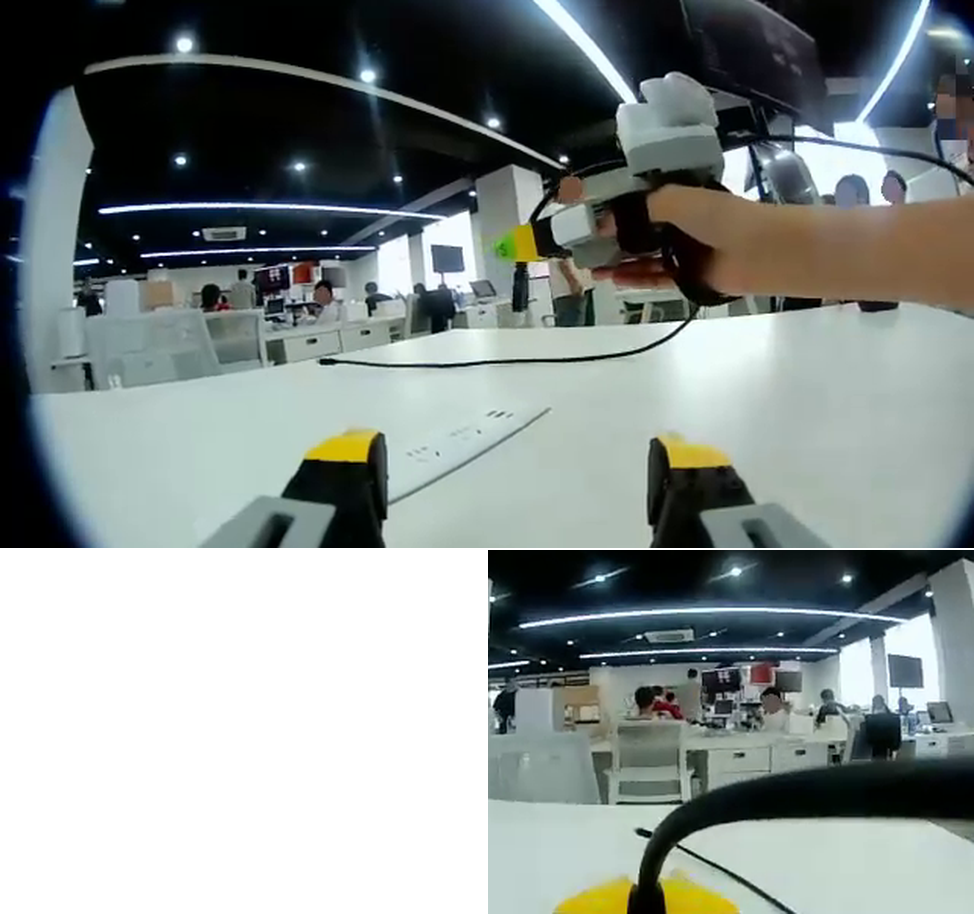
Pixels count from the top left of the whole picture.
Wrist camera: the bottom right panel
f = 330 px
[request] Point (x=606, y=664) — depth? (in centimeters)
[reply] 479.3
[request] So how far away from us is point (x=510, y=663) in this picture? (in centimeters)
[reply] 436.1
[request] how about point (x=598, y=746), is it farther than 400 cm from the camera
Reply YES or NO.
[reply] NO
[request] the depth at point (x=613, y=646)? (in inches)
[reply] 188.1
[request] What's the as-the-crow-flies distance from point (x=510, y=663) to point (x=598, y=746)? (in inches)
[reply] 142.2
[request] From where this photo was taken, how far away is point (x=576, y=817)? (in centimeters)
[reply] 60.5
